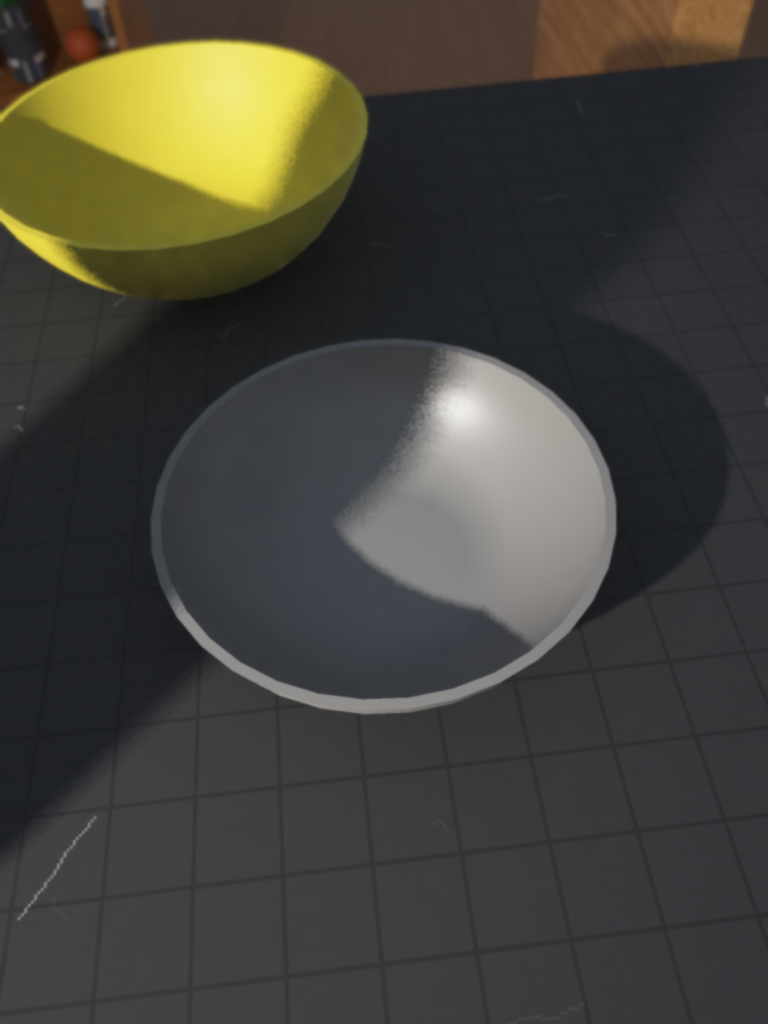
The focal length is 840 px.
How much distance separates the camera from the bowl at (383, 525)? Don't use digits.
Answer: Twenty-nine centimetres.
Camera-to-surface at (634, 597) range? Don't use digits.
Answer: Twenty-eight centimetres.
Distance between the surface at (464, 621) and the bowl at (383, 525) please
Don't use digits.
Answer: Five centimetres.
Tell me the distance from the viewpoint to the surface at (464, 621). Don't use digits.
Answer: Twenty-seven centimetres.
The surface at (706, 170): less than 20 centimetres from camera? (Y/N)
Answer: N.
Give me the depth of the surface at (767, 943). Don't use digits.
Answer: Twenty-one centimetres.
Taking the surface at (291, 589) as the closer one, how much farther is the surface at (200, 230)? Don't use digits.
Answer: Twelve centimetres.
